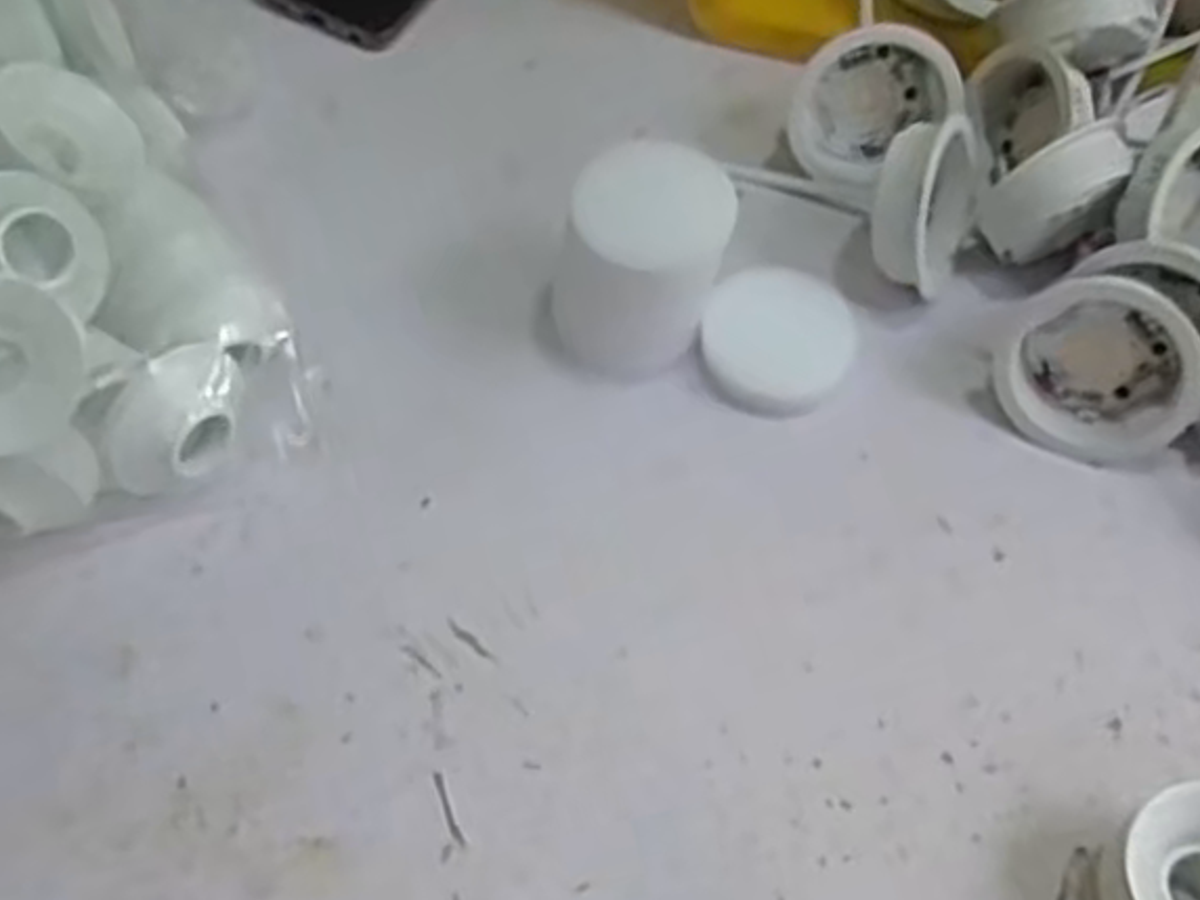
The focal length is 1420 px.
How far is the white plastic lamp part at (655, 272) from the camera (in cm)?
52.4
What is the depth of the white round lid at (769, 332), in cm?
55.3
